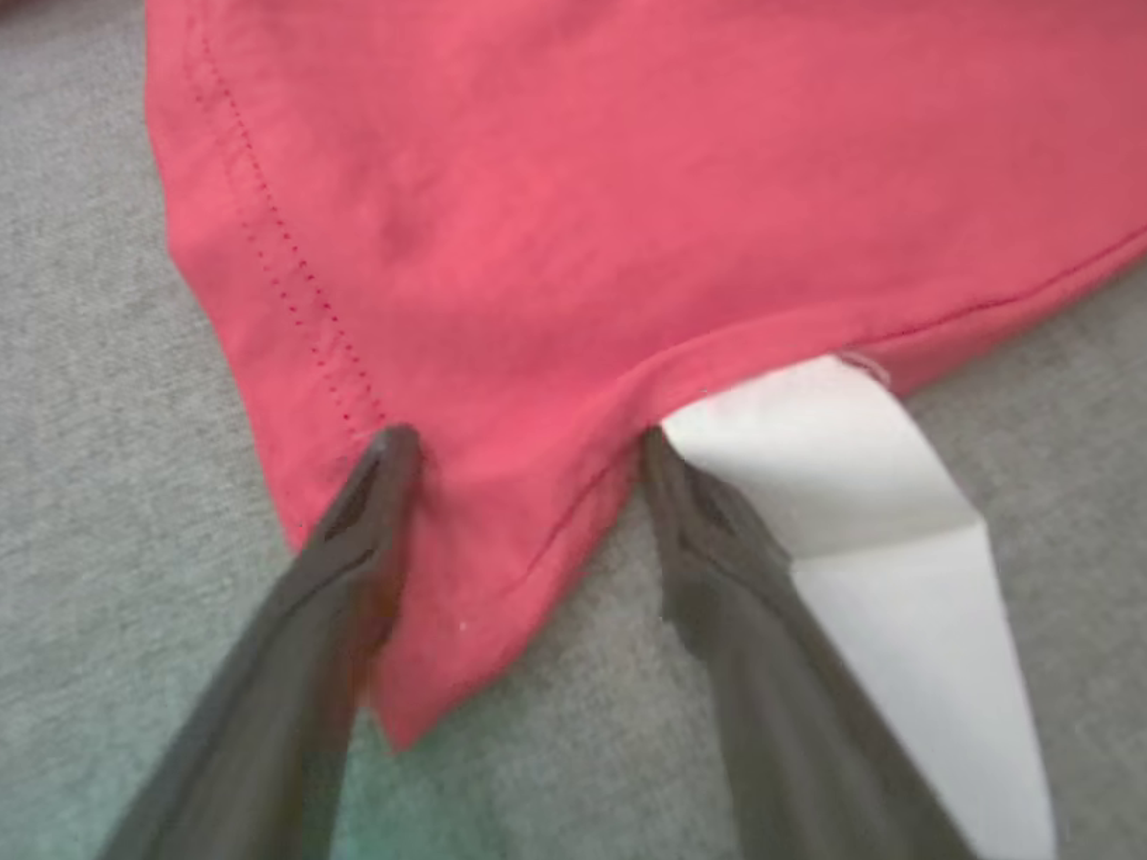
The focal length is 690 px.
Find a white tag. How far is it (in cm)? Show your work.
Position in the image: (804, 437)
Opposite edges: (753, 379), (1043, 769)
Span in pixels = sqrt((1043 - 753)**2 + (769 - 379)**2) = 486 px
Physical span ~ 6.1 cm
Depth = focal length * physical span / span in pixels = 690 * 6.1 / 486 = 8.7 cm
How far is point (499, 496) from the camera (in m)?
0.10
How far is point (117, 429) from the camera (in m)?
0.10
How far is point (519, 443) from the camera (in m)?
0.10
